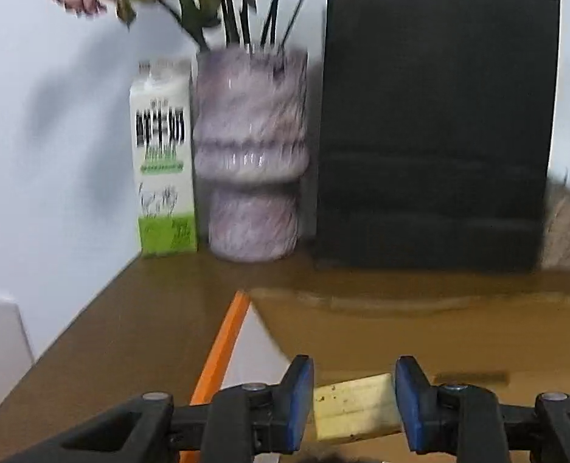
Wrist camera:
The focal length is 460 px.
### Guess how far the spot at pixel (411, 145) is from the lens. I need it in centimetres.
46.2cm

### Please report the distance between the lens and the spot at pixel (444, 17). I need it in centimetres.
41.7cm

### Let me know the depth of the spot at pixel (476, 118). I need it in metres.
0.440m

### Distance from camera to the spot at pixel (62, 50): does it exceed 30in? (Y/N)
N

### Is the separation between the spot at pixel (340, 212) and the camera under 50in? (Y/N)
Y

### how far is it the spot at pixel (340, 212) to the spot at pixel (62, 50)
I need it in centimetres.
48.9cm

